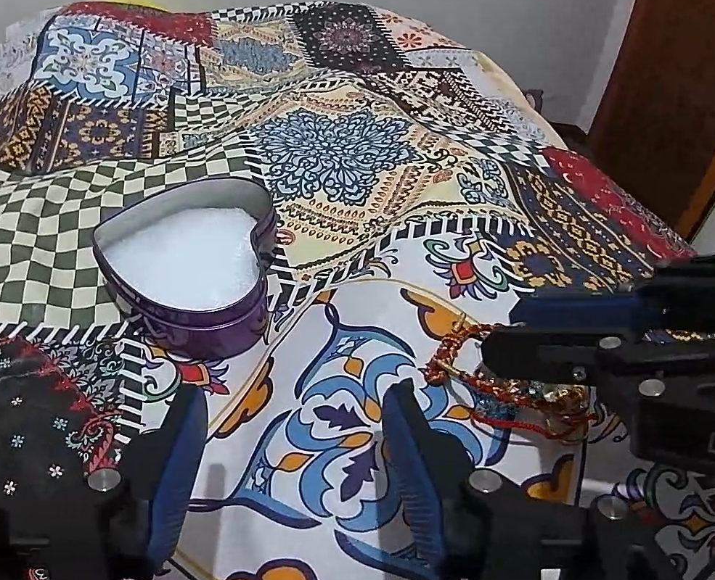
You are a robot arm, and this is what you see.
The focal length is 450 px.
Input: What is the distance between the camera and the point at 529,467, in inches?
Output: 5.4 inches
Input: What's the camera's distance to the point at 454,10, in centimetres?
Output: 137.0 centimetres
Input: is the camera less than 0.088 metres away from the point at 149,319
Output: no
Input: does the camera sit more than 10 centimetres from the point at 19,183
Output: yes
